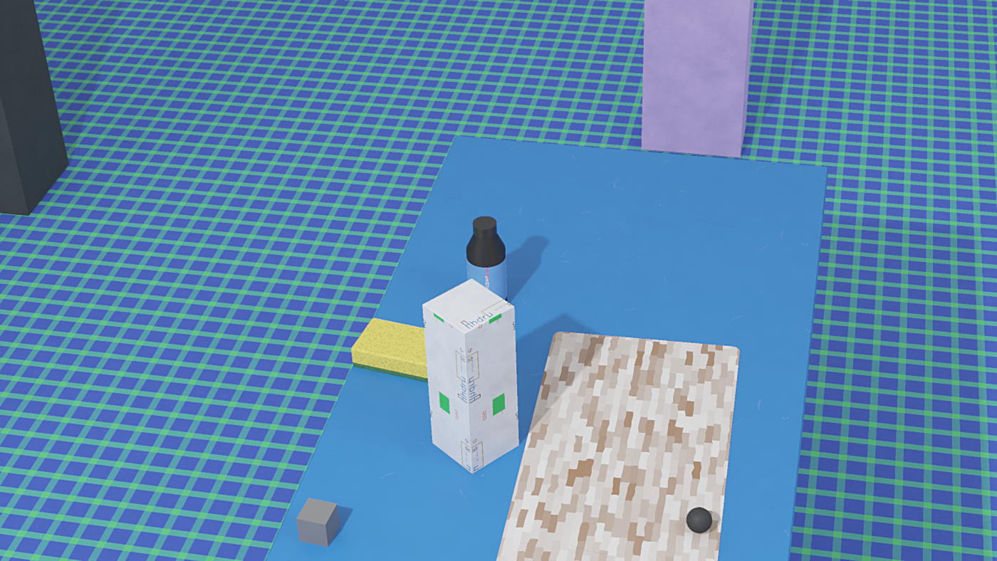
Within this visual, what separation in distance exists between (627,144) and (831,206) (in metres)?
0.481

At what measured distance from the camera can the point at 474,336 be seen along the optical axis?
1.770 meters

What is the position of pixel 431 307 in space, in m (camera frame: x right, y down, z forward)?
(-0.072, 0.030, 1.795)

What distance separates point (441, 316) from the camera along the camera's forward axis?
1782 mm

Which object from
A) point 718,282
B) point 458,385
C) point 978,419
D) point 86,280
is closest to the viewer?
point 458,385

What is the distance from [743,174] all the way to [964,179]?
1.262 m

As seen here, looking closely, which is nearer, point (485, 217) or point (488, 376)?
point (488, 376)

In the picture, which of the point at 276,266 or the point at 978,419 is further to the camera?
the point at 276,266

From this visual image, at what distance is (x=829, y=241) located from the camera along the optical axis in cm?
329.2

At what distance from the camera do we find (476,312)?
178.6 cm

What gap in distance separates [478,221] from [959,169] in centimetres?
174.9

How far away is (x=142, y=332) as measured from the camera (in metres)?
3.124

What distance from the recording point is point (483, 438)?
1859mm

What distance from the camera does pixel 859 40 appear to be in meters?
3.965

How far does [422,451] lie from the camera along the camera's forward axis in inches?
75.17

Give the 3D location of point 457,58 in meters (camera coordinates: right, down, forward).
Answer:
(-0.098, -0.530, 3.957)

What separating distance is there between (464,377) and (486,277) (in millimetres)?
303
